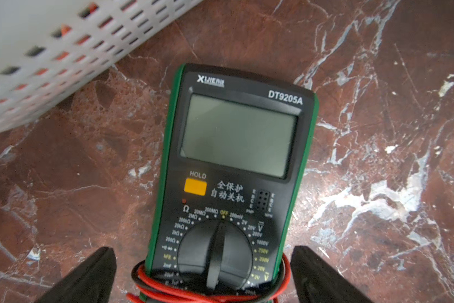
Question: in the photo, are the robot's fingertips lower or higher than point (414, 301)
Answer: The robot's fingertips are higher in the photo.

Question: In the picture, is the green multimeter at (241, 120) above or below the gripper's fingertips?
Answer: The green multimeter at (241, 120) appears above the gripper's fingertips in the picture.

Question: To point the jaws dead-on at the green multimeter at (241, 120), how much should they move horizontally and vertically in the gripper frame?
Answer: Shift 22 millimetres right and 54 millimetres up.

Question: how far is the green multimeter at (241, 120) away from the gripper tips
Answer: roughly 72 millimetres

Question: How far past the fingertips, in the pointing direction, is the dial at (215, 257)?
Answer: 6 millimetres ahead.

